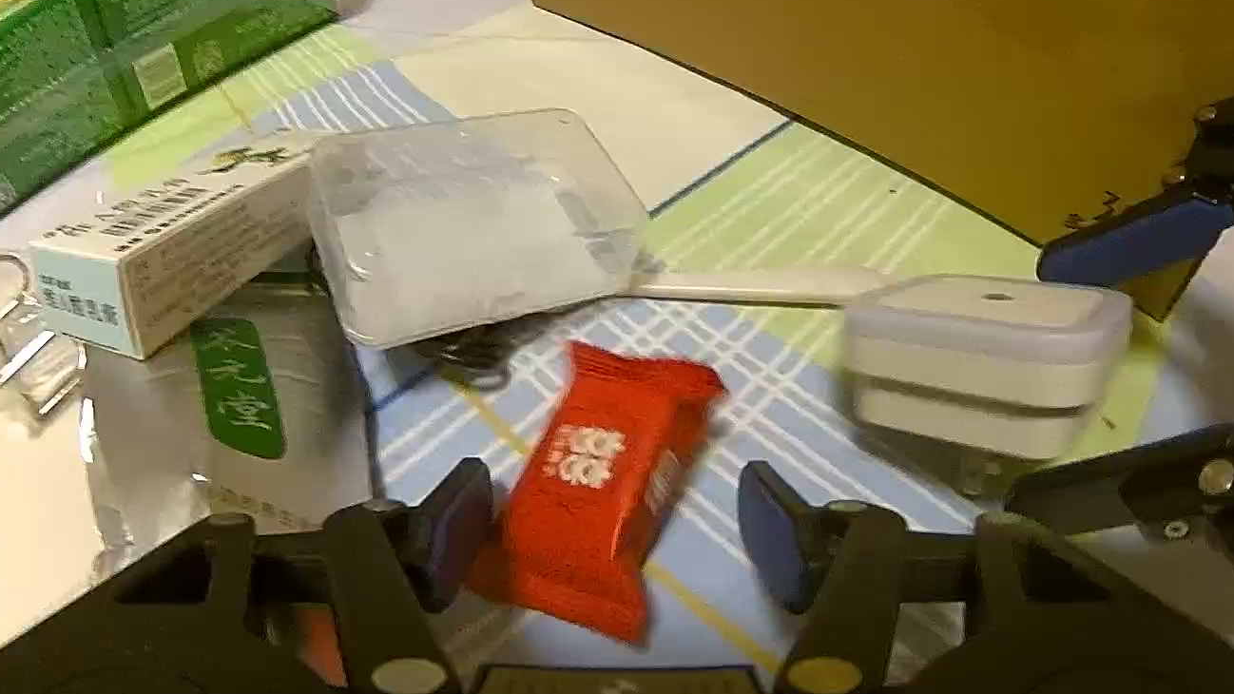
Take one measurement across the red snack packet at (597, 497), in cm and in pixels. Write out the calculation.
Actual size: about 6.0 cm
Edge pixels: (557, 618), (644, 357)
Size in the image = sqrt((644 - 557)^2 + (618 - 357)^2) = 275 px
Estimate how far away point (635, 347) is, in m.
0.199
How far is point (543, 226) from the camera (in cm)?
19.9
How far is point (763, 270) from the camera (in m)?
0.216
